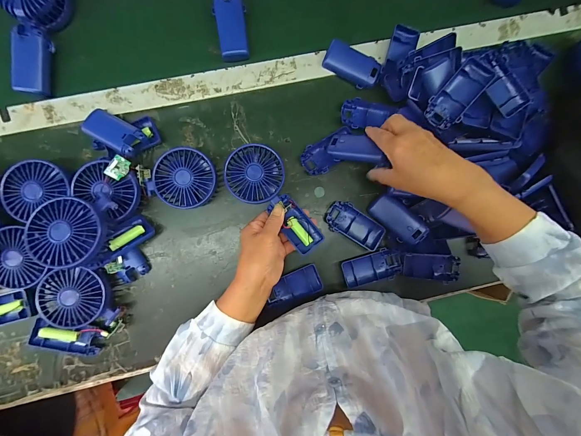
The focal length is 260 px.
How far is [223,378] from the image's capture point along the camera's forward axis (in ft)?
0.892

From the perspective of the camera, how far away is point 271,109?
16.67 inches

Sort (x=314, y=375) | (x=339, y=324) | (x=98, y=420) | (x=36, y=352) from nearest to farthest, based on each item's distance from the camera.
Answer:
(x=314, y=375) → (x=339, y=324) → (x=36, y=352) → (x=98, y=420)

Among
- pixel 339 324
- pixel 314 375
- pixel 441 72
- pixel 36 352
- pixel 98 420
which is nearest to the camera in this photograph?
pixel 314 375

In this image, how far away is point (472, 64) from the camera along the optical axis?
35.2cm

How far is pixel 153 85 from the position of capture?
40.4 cm

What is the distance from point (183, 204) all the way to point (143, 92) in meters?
0.186

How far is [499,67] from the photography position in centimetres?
36.7

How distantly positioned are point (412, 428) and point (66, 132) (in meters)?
0.551

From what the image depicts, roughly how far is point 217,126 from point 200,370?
0.347 m

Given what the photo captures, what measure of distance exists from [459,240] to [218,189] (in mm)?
416

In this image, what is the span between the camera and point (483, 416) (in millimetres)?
180

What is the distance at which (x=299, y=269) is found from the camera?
0.424 metres

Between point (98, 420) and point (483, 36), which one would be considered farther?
point (98, 420)

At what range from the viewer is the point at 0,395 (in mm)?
404

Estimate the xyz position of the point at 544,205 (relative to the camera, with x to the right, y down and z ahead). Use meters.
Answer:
(0.378, -0.019, 0.393)

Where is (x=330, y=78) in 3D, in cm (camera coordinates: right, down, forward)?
(6.5, -22.6, 42.8)

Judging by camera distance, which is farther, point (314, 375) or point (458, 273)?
point (458, 273)

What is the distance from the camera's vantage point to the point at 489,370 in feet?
0.681

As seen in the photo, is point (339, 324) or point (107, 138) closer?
point (339, 324)

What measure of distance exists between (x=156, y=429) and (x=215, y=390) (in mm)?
93

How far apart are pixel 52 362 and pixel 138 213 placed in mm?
263

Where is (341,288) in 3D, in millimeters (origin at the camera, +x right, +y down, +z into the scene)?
(82, 113, 427)
